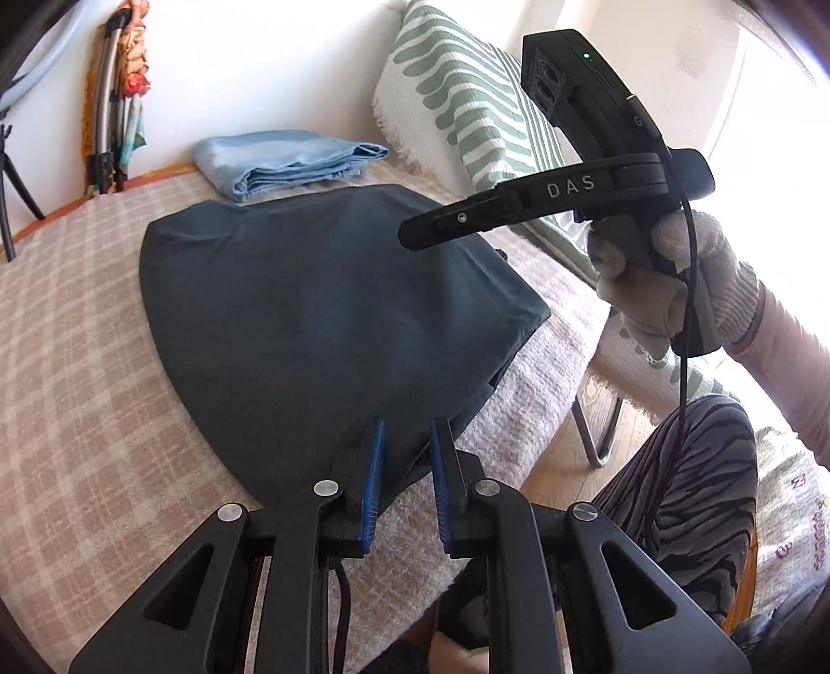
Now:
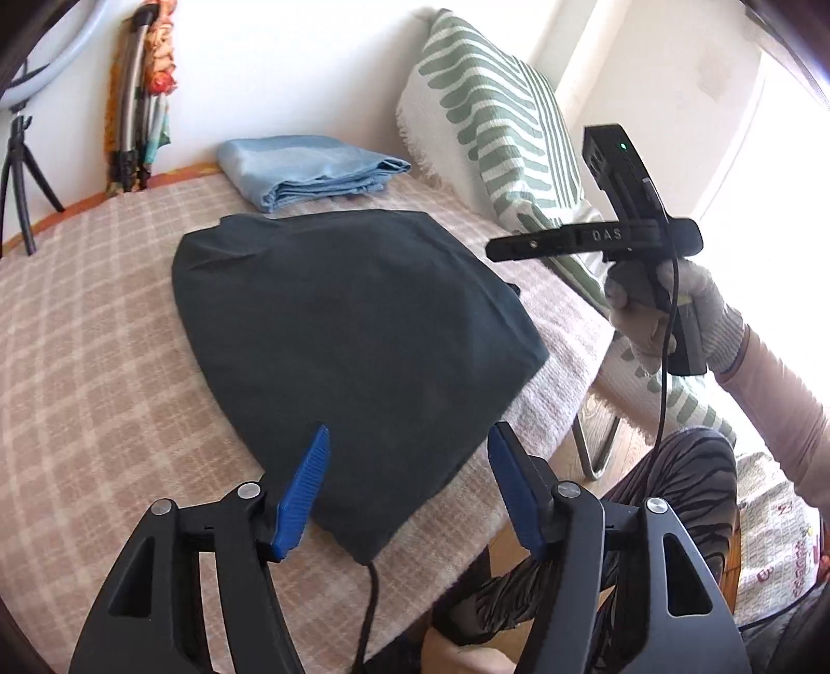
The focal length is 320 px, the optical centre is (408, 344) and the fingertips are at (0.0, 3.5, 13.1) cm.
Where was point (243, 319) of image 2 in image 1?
[204, 299]
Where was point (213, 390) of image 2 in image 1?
[170, 374]
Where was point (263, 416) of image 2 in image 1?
[221, 399]
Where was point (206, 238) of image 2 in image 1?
[171, 224]
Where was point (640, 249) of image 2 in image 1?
[630, 200]
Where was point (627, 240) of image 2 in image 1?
[608, 189]
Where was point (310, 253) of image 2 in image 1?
[277, 231]
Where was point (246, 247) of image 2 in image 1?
[212, 231]
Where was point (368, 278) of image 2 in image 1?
[339, 252]
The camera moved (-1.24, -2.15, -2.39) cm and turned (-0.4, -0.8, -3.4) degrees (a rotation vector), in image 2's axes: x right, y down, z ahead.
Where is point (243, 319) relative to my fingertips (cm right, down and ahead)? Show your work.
In image 1: (204, 299)
Lens distortion: too large to triangulate
Estimated depth ≈ 20.2 cm
Right of the camera ≈ -11.6 cm
Down from the camera ≈ -1.7 cm
From the fingertips = (right, down, depth) - fingertips = (-11.6, -1.7, 20.2) - (0.0, 3.5, 13.1) = (-11.6, -5.2, 7.1) cm
Between the fingers? no
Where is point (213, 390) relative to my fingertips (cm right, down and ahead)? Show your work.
In image 1: (170, 374)
Lens distortion: too large to triangulate
Estimated depth ≈ 17.4 cm
Right of the camera ≈ -12.4 cm
Down from the camera ≈ 2.9 cm
From the fingertips = (right, down, depth) - fingertips = (-12.4, 2.9, 17.4) - (0.0, 3.5, 13.1) = (-12.4, -0.6, 4.3) cm
Between the fingers? no
